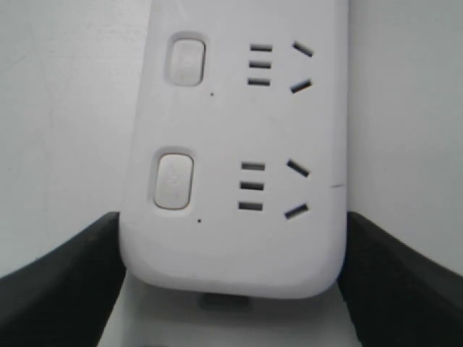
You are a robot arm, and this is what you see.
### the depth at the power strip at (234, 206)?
11.0 cm

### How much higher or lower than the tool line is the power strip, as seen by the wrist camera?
1.9 cm up

